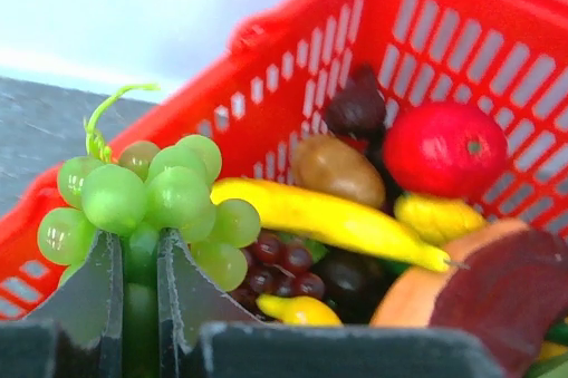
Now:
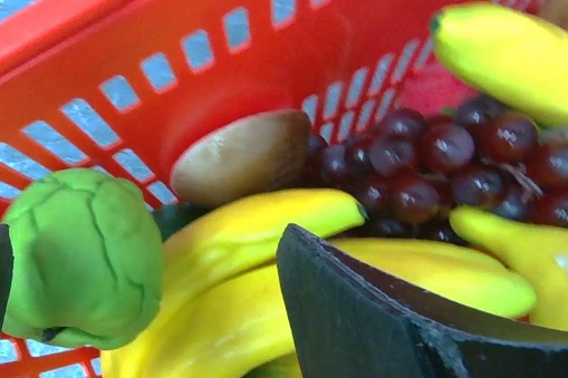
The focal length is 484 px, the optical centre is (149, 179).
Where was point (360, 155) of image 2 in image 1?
hidden
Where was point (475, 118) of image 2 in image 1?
hidden
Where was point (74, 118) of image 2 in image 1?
[10, 287]
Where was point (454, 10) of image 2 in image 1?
[216, 185]
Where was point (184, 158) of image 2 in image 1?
hidden
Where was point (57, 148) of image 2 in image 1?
[2, 308]
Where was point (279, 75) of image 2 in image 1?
hidden
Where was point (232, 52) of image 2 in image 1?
hidden
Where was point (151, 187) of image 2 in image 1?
hidden
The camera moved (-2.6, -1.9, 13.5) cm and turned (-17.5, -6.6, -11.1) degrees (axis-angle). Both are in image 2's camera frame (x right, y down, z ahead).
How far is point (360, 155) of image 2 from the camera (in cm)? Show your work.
Same point in image 1: hidden, so can't triangulate
Estimated depth ≈ 22.7 cm
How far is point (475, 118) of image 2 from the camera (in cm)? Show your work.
Same point in image 1: hidden, so can't triangulate
Estimated depth ≈ 20.9 cm
